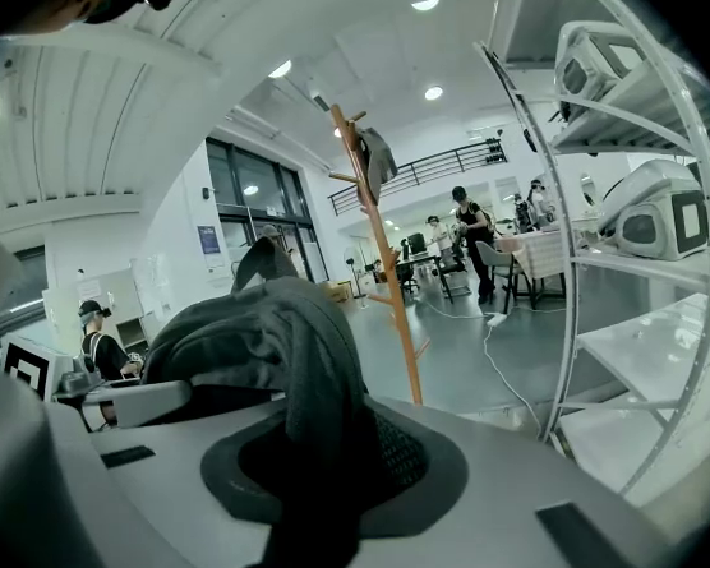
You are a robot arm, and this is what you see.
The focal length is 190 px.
Q: Is the surface at (490, 183) nearer to the camera than the coat rack at (390, 264), or the other way round? Reply in plain English.
A: The closer one is the coat rack at (390, 264).
Q: Who's closer to the camera, the surface at (414, 158) or the surface at (379, 350)? Reply in plain English.
A: The surface at (379, 350) is nearer.
Q: What distance is there between the coat rack at (390, 264) and the surface at (490, 183)? Reply in plain English.
A: Looks like 654 cm.
Q: Is it the surface at (424, 299) or the surface at (410, 252) that's closer to the camera? Reply in plain English.
A: The surface at (424, 299) is closer to the camera.
Q: Which sits closer to the camera, the surface at (468, 303) or the surface at (235, 138), in this frame? Reply in plain English.
A: Going with the surface at (468, 303).
Q: I want to know how far the surface at (468, 303) is from the surface at (424, 299). Reply in plain English.
A: roughly 88 cm
